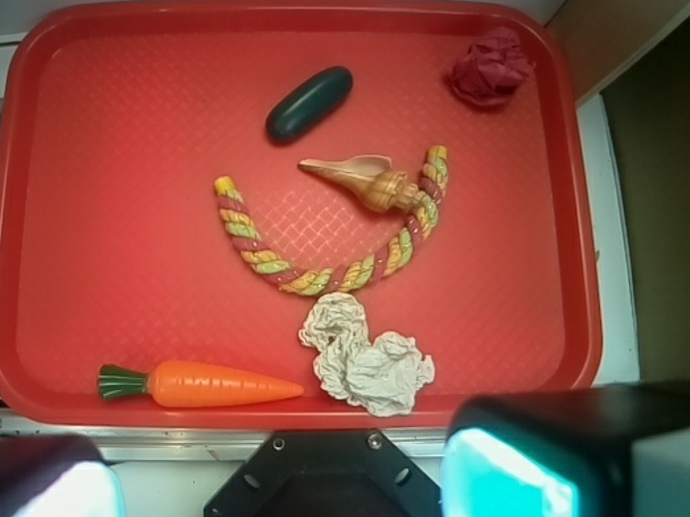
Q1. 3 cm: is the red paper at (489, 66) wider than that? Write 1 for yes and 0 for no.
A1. 1

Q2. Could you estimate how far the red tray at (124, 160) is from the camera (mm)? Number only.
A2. 309

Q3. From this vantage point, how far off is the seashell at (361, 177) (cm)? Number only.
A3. 28.8

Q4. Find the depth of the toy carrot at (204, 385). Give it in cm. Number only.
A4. 26.9

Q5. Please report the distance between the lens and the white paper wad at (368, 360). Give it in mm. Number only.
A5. 261

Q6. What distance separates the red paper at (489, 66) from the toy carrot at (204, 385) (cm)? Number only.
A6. 28.1

